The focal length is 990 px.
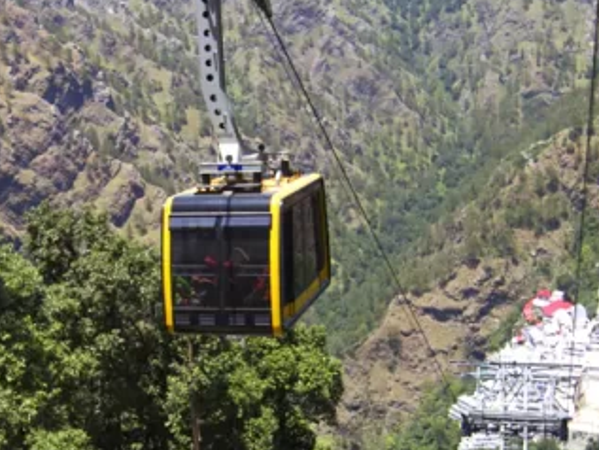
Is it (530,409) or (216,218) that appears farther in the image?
(530,409)

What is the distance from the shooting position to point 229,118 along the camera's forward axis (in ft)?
36.2

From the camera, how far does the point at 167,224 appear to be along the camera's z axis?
10.8 meters

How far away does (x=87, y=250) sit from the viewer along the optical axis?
2603cm

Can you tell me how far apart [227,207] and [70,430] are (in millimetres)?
11356

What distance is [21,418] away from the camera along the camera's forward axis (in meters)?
13.9

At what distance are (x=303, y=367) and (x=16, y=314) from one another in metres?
11.4

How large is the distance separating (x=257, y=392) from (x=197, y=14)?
14.2m

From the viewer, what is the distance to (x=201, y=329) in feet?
35.8

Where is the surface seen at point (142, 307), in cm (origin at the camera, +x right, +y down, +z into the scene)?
(-403, 211, 2522)

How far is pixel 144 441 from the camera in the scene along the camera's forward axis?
28517mm

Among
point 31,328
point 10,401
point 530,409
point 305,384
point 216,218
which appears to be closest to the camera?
point 216,218

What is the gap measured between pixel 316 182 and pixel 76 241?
14.9 metres

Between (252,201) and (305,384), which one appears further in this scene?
(305,384)

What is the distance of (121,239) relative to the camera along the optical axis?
88.8 ft

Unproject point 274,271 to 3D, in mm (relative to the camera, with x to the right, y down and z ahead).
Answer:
(-267, 482, 10388)

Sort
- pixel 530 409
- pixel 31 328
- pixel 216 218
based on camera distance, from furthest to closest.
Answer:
pixel 530 409
pixel 31 328
pixel 216 218

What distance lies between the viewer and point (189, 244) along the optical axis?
1071 centimetres

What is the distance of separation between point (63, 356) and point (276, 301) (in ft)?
42.8

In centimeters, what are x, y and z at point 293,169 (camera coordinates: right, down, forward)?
(-9, -75, 1354)

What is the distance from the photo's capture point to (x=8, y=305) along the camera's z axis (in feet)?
44.3

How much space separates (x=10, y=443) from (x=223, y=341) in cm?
606
